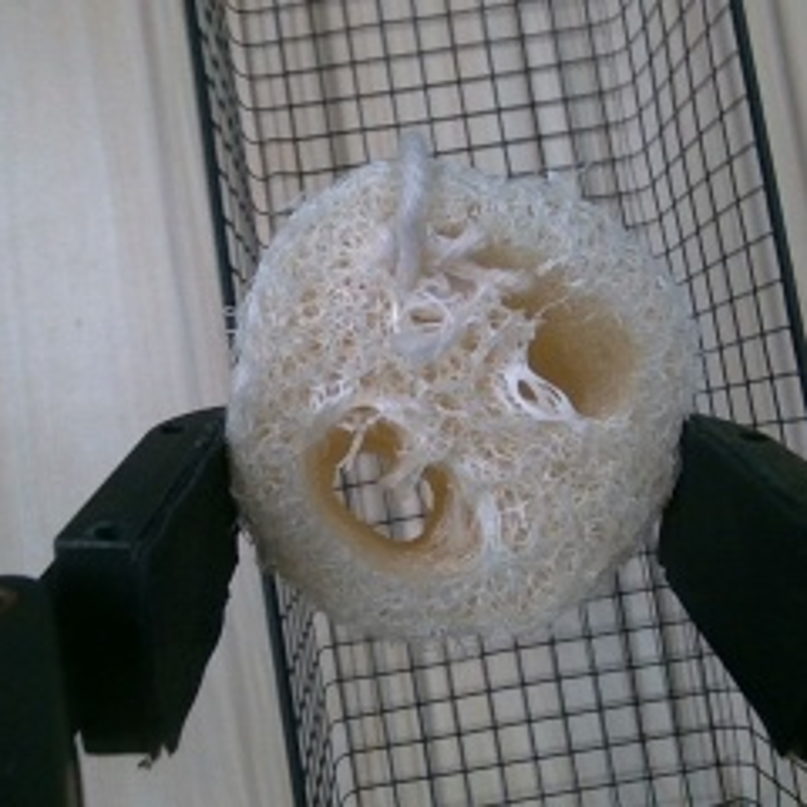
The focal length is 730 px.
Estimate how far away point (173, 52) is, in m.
0.27
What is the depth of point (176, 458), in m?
0.09
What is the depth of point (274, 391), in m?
0.09
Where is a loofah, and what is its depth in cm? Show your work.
Location: (465, 344)
Opposite edges: (384, 634), (522, 180)
Apparent size = √((522 - 384)² + (634 - 180)²) = 475 px
Physical size ≈ 5.7 cm
Distance from the camera = focal length × physical size / apparent size = 730 × 5.7 / 475 = 8.8 cm
